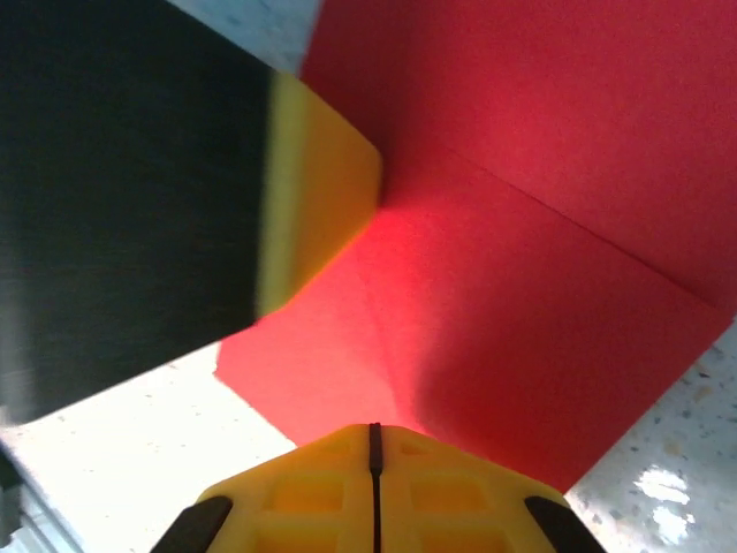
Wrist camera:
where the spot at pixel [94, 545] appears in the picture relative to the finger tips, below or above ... below
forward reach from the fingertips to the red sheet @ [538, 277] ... 0.9 cm
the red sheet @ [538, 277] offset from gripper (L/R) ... 3.0 cm to the right
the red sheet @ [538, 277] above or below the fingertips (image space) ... above
